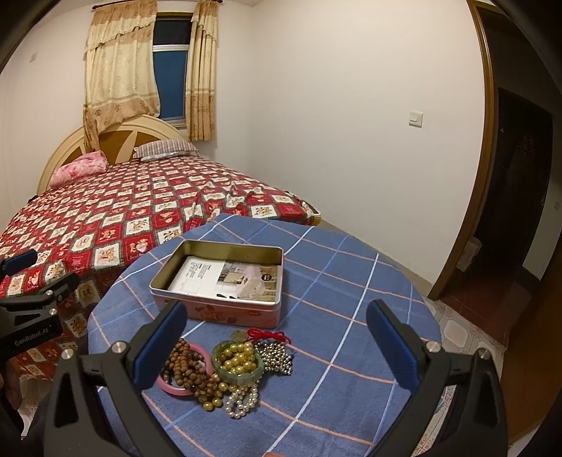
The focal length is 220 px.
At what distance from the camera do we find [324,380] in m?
0.217

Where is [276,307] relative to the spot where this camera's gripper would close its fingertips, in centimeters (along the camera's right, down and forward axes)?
(0.3, 5.2, 14.6)

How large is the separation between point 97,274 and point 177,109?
7.367 feet

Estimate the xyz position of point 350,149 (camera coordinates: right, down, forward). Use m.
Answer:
(0.553, -0.648, 1.385)

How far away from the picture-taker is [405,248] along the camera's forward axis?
1238mm

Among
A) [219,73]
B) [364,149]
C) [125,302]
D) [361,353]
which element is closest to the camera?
[361,353]

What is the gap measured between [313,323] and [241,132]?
8.542 ft

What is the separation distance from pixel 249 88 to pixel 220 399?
2768 mm

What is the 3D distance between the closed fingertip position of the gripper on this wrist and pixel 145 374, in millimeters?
87

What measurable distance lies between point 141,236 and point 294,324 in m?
0.448

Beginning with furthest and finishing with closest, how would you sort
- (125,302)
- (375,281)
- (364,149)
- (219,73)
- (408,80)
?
1. (219,73)
2. (364,149)
3. (408,80)
4. (375,281)
5. (125,302)

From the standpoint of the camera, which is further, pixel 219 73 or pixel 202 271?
pixel 219 73

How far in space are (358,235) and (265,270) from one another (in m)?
1.328

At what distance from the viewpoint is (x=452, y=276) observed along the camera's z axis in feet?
3.617

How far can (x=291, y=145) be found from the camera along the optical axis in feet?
6.117

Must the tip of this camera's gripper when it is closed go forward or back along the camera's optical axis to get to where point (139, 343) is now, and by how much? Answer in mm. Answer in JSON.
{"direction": "back", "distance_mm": 65}

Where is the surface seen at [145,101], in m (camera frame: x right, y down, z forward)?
(-1.328, -1.428, 1.580)

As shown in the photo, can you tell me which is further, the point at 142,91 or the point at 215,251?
the point at 142,91

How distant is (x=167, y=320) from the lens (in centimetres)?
8.2

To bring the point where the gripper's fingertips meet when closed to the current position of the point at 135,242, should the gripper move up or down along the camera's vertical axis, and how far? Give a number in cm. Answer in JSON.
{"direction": "up", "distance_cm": 3.0}

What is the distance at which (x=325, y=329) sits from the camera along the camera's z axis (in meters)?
0.290

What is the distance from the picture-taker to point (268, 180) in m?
2.316

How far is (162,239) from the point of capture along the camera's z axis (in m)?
0.500

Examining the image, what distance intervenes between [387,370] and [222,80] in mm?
2760

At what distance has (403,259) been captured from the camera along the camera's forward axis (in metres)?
1.271

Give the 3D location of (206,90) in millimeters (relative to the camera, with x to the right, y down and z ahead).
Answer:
(-732, -1623, 1851)

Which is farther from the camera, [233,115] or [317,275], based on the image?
[233,115]
